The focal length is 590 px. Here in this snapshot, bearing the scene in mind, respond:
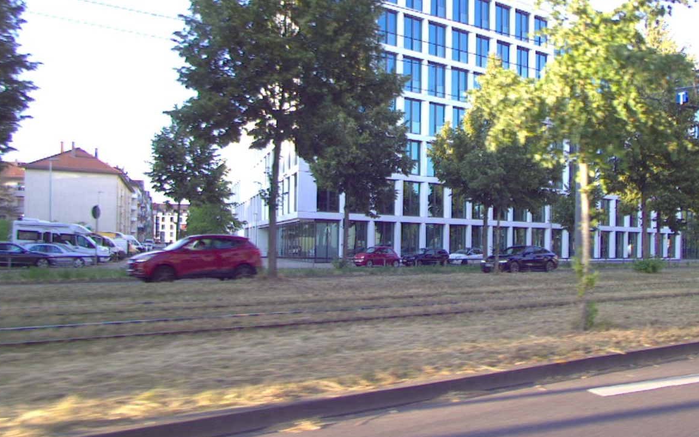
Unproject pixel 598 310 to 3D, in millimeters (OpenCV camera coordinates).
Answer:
(4474, 1588, 10372)

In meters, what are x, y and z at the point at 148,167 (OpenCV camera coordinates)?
(-9.07, -2.19, 27.01)

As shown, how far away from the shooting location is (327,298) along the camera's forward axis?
43.7 feet

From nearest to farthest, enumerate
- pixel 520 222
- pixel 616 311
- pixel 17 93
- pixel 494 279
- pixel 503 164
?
pixel 616 311, pixel 17 93, pixel 494 279, pixel 503 164, pixel 520 222

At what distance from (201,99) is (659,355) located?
42.7 feet

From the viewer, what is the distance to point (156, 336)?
8092mm

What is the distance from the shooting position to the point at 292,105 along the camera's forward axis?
59.3 feet

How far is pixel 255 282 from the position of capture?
656 inches

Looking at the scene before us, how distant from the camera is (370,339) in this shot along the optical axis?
24.2 ft

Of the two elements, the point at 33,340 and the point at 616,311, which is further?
the point at 616,311

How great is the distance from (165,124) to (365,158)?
11.2 m

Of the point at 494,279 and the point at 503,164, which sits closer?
the point at 494,279

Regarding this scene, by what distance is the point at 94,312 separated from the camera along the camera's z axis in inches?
408

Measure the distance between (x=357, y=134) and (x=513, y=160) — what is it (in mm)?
8978

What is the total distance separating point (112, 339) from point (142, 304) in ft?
12.6

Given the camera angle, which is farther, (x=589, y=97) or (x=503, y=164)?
(x=503, y=164)

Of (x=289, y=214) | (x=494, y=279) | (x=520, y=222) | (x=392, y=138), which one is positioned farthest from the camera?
(x=520, y=222)

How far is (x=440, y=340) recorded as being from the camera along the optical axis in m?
7.21

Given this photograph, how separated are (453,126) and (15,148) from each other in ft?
102

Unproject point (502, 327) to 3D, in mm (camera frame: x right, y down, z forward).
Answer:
(2248, 1545, 8544)

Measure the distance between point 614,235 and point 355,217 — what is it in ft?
115

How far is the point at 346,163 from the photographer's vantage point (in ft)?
98.8

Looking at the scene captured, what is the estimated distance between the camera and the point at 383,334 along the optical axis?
7656 millimetres
